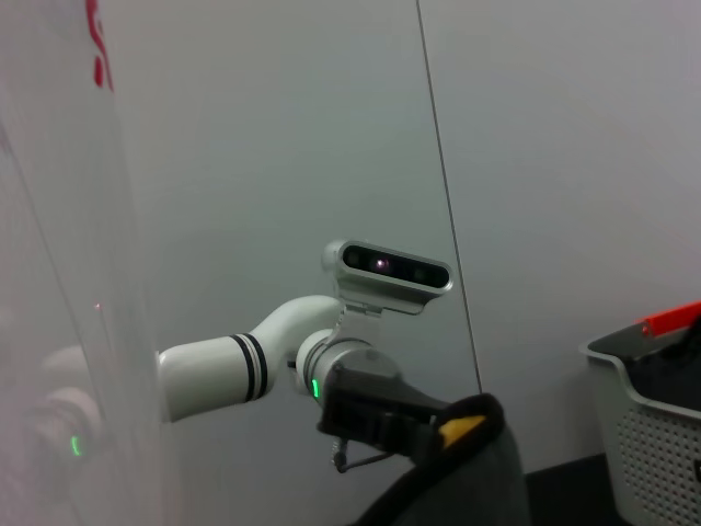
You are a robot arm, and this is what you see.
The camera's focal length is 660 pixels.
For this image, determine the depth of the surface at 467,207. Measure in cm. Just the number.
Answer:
82.9
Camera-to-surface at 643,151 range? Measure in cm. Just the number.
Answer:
87.9
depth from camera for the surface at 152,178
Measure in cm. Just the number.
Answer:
73.6
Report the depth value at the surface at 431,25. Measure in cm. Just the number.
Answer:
79.2
